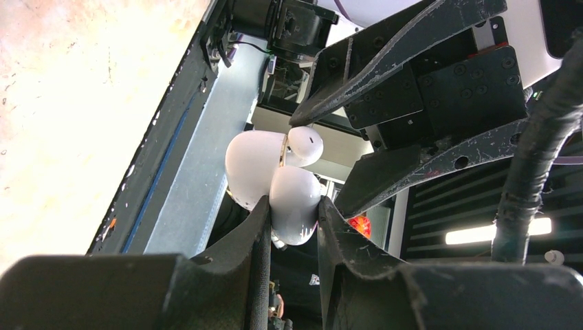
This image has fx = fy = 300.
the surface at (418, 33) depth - 14.8 centimetres
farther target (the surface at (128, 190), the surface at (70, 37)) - The surface at (128, 190)
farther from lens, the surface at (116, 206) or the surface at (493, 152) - The surface at (116, 206)
